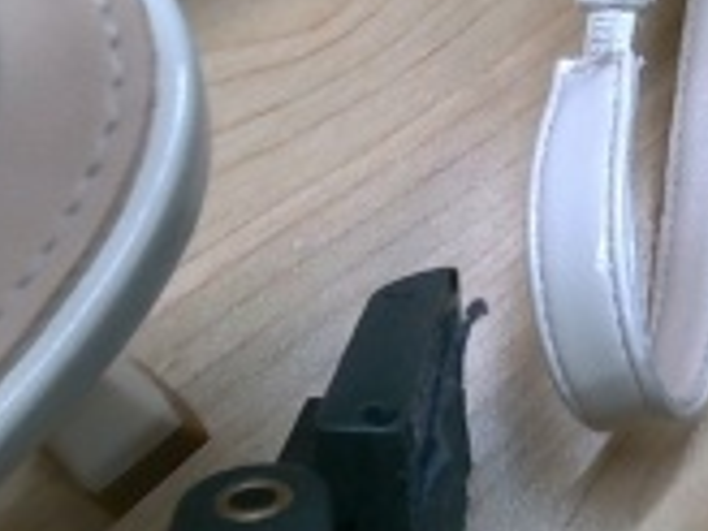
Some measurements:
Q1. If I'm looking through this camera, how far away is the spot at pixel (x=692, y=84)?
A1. I'd estimate 15.0 cm.

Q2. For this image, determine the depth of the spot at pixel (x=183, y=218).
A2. Depth: 6.8 cm.

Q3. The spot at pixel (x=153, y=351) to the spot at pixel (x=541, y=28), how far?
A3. It's about 8.3 cm.

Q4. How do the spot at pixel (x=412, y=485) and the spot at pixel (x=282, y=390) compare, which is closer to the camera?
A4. The spot at pixel (x=412, y=485) is closer to the camera.

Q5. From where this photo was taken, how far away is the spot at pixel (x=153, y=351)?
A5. About 13.4 cm from the camera.

